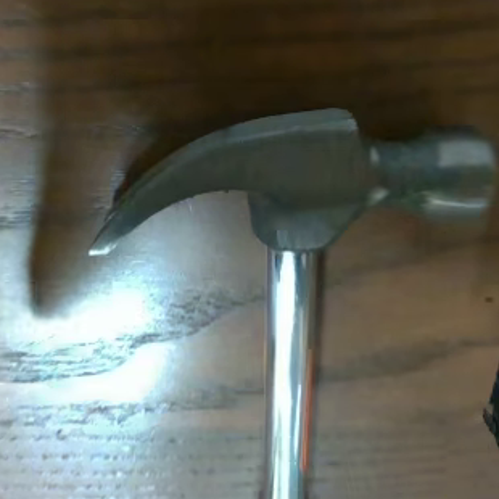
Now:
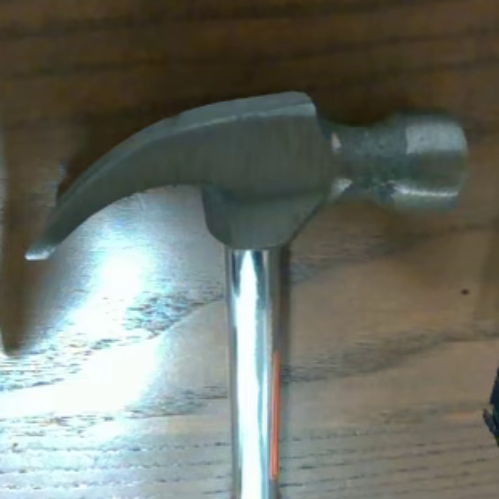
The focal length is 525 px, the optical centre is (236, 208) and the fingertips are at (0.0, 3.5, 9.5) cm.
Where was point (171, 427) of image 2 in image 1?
[205, 420]
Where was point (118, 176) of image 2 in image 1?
[175, 181]
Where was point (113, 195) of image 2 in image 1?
[170, 198]
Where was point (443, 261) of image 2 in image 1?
[468, 269]
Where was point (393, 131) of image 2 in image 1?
[427, 146]
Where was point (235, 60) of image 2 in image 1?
[280, 79]
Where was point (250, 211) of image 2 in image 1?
[293, 217]
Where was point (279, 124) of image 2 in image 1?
[322, 138]
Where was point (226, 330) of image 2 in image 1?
[264, 328]
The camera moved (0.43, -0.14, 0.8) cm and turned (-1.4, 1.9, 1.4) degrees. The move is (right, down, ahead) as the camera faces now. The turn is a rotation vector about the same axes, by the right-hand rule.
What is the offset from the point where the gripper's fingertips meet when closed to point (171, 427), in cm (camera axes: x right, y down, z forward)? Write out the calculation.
Same point in image 1: (205, 420)
Lens distortion: small
Corrected for the turn = (205, 420) rotated by (1.4, -1.9, -1.4) degrees = (193, 407)
Shift in x = 193 - 171 = 22 px
Pixels from centre = 193 - 236 = -43 px
Depth = (focal length * move right - pixels from centre * move ahead) / shift = (525 * 0.43 - (-43) * 0.8) / 22 = (225.75 - (-34.4)) / 22 = 260.15 / 22 = 11.8 cm
Right of the camera = (x - centre x) * depth / focal length = (171 - 236) * 11.8 / 525 = -1.5 cm
Down from the camera = (y - centre y) * depth / focal length = (427 - 208) * 11.8 / 525 = 4.9 cm
Offset = (right, down, depth) - fingertips = (-1.5, 4.9, 11.8) - (0.0, 3.5, 9.5) = (-1.5, 1.4, 2.3) cm
Between the fingers? no
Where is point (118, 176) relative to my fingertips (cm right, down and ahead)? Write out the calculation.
Same point in image 1: (175, 181)
Lens distortion: small
Corrected for the turn = (175, 181) rotated by (1.4, -1.9, -1.4) degrees = (156, 170)
Shift in x = 156 - 118 = 38 px
Pixels from centre = 156 - 236 = -80 px
Depth = (focal length * move right - pixels from centre * move ahead) / shift = (525 * 0.43 - (-80) * 0.8) / 38 = (225.75 - (-64)) / 38 = 289.75 / 38 = 7.6 cm
Right of the camera = (x - centre x) * depth / focal length = (118 - 236) * 7.6 / 525 = -1.7 cm
Down from the camera = (y - centre y) * depth / focal length = (176 - 208) * 7.6 / 525 = -0.5 cm
Offset = (right, down, depth) - fingertips = (-1.7, -0.5, 7.6) - (0.0, 3.5, 9.5) = (-1.7, -4.0, -1.9) cm
Between the fingers? no
